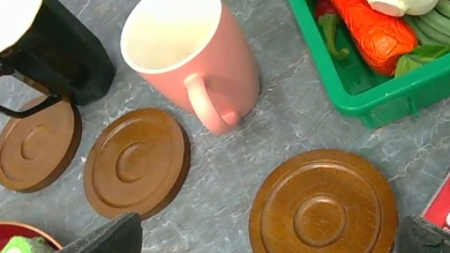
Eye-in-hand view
Is the black mug located at column 24, row 32 the wrong answer to 'which is more to the right in this image, the black mug located at column 24, row 32 or the pink mug located at column 184, row 41?'
a) no
b) yes
=> b) yes
If this photo were flipped top-to-bottom, which side of the pink mug located at column 184, row 41 would the black mug located at column 24, row 32 be on: right or left?
a) right
b) left
=> b) left
